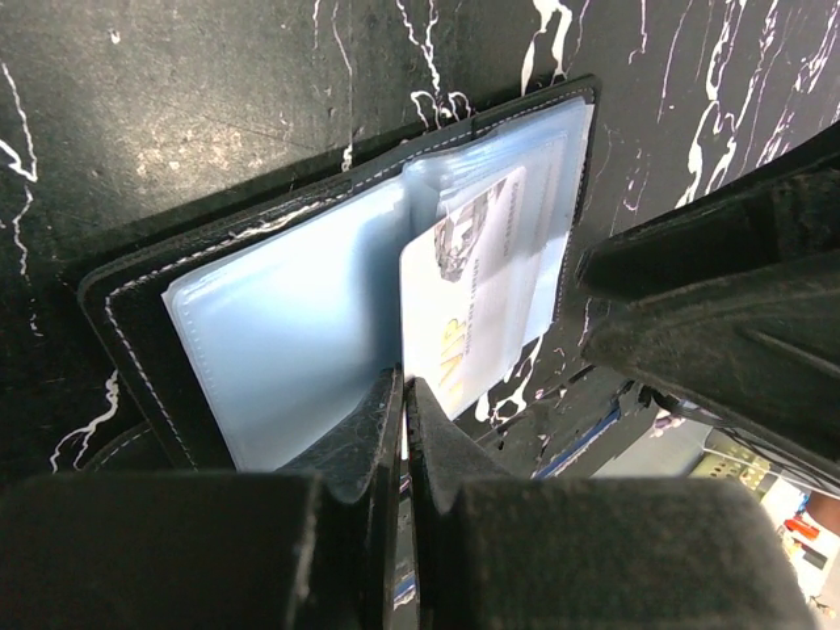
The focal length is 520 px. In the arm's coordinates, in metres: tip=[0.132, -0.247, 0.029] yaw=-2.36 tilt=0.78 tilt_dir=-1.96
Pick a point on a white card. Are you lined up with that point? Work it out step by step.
White card: at (475, 295)
Spot straight below the gripper: (370, 358)
Gap right in the image ≈ 0.029 m
Gap up in the image ≈ 0.018 m
Image right, in the arm's axes = (cos(yaw), sin(yaw)) = (cos(-2.36), sin(-2.36)) = (-0.710, -0.704)
Image up, in the arm's axes = (-sin(yaw), cos(yaw)) = (0.704, -0.710)
Move = gap right × image right + gap up × image up = 0.029 × (-0.710, -0.704) + 0.018 × (0.704, -0.710) = (-0.008, -0.033) m
Goal = tip + move = (0.132, -0.247) + (-0.008, -0.033) = (0.124, -0.280) m
Length of the move = √((-0.008)² + (-0.033)²) = 0.034 m
Lined up (within 0.02 m)? 0.034 ≥ 0.02, so no
